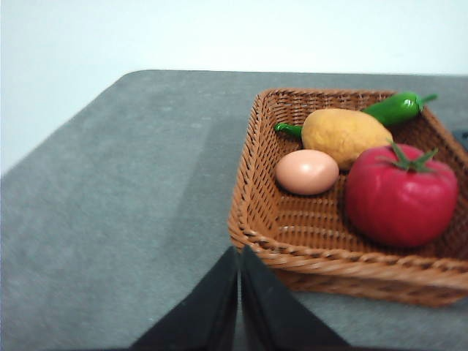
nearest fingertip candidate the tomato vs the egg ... The tomato
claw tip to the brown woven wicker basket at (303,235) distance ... 6.6 inches
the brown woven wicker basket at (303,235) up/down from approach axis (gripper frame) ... 3.0 inches down
